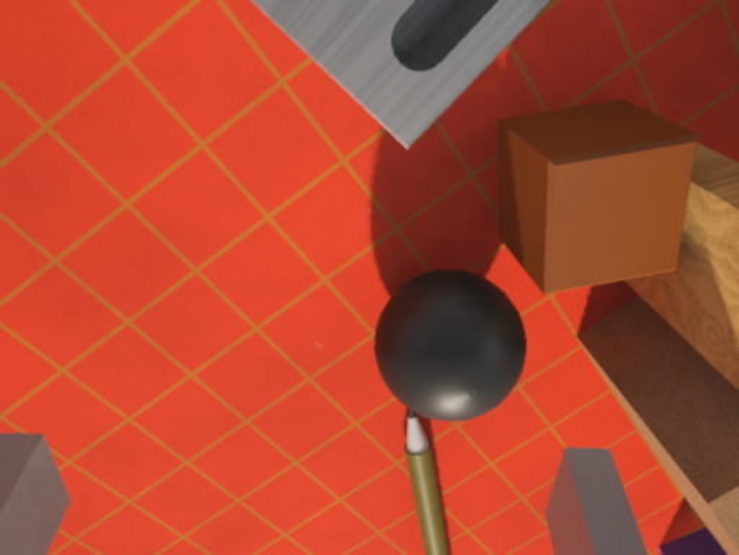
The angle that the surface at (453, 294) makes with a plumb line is 15°.
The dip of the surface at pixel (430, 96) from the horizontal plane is 0°.
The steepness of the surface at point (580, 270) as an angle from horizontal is 0°.
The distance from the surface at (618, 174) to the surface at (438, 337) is 57 millimeters.
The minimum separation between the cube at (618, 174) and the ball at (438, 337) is 8 millimeters.
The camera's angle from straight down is 31°.
